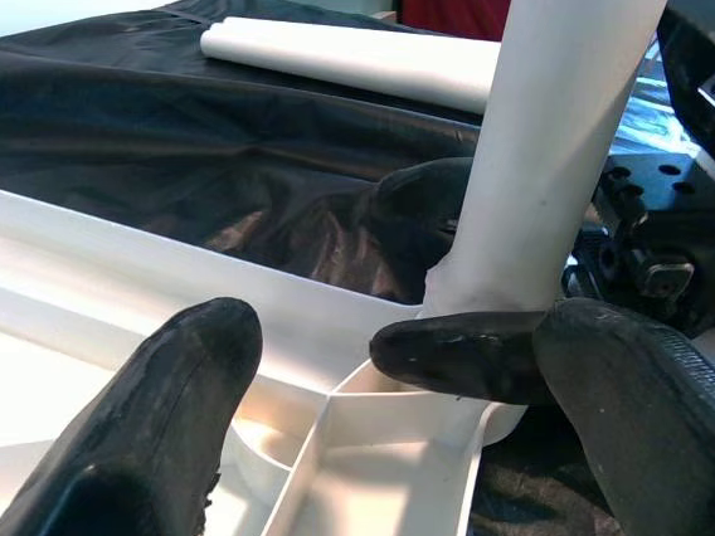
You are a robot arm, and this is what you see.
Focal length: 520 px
Please tell me the depth of the leg near column 553, row 159 as seen from the camera. Roughly is fine.

About 0.13 m

What is the distance between the spot at column 601, row 312 and the spot at column 256, row 273, measured point to point? Roughly is fine.

About 0.14 m

Can you tell how far the spot at column 485, row 189 is from the camera? Roughly is fine.

About 0.14 m

